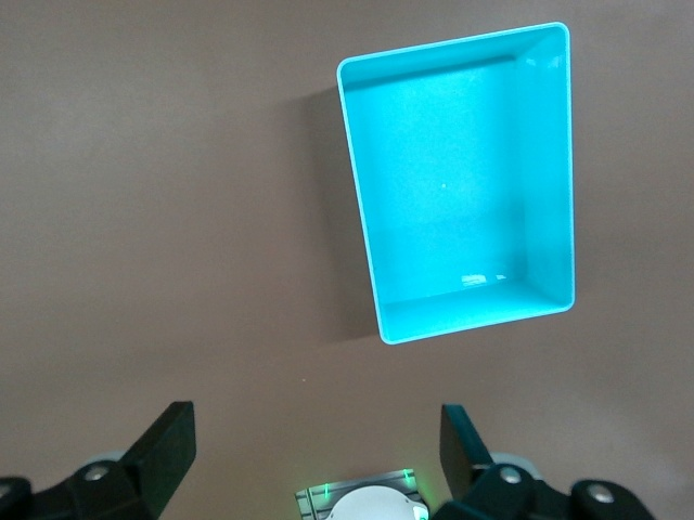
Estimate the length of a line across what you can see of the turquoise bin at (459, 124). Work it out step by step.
Physical span ≈ 25.4 cm
Opposite edges: (359, 202), (570, 167)
Span in the image = √((570 − 359)² + (202 − 167)²) = 214 px
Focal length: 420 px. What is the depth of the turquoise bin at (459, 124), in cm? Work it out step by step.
Depth = focal length × physical span / span in the image = 420 × 25.4 / 214 = 49.9 cm
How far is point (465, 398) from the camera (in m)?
0.638
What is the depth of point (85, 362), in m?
0.588
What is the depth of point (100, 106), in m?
0.506
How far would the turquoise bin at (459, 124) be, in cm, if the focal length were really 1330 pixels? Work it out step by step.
Depth = focal length × physical span / span in the image = 1330 × 25.4 / 214 = 157.9 cm
